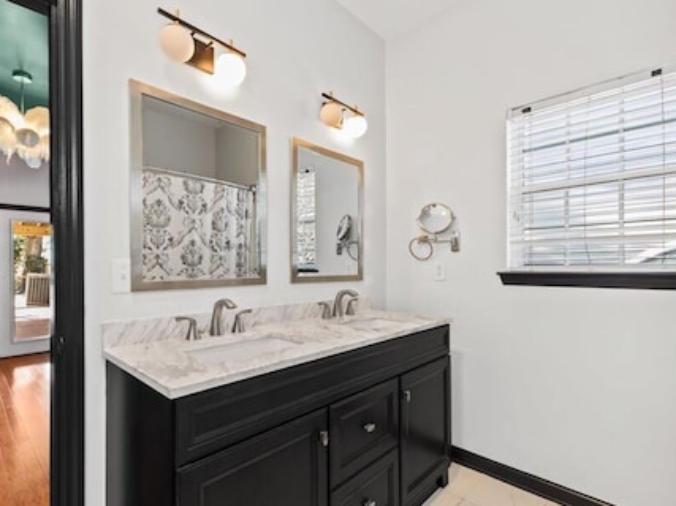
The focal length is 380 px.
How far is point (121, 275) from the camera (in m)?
1.412
